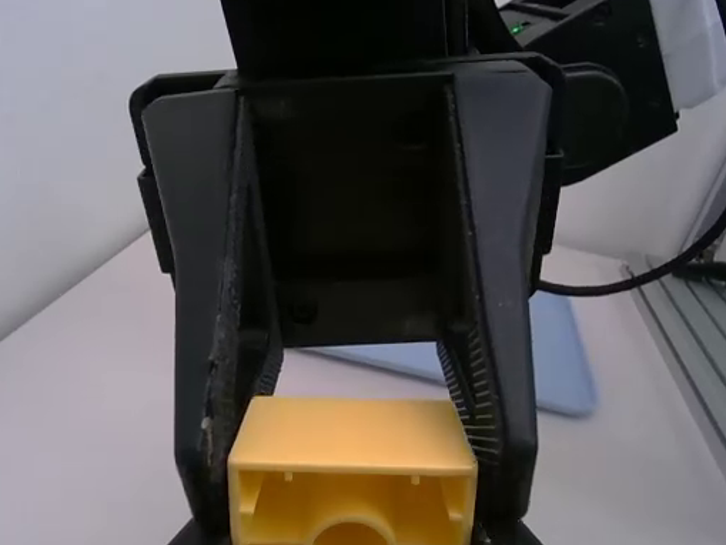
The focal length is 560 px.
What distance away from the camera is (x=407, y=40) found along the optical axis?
134 millimetres

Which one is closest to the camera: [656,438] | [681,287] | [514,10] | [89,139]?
[514,10]

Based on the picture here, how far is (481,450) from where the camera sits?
73mm

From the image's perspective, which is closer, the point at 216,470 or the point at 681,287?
the point at 216,470

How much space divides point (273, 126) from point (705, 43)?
16.8 centimetres

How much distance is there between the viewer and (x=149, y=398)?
0.467 meters

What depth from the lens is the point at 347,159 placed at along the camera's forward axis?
125 millimetres

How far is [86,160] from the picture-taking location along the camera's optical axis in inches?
24.15

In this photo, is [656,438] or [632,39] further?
[656,438]

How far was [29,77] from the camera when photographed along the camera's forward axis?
506 millimetres

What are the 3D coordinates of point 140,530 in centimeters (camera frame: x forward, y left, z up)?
(35.6, 14.8, -17.1)

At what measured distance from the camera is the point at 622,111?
19.6 centimetres

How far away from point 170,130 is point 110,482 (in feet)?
1.190

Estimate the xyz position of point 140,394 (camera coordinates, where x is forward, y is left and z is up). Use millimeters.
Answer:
(470, 193, -105)

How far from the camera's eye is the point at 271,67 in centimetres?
13.5

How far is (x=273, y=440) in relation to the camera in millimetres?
72

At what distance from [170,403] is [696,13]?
0.438 metres

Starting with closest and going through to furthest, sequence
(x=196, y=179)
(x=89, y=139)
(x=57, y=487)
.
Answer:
(x=196, y=179) → (x=57, y=487) → (x=89, y=139)

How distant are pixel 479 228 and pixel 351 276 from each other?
2.33 inches

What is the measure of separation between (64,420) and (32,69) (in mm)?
322

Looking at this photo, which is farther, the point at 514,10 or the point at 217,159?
the point at 514,10

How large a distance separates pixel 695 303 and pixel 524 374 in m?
0.796

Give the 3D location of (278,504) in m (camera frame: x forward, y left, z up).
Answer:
(0.072, 0.011, -0.031)
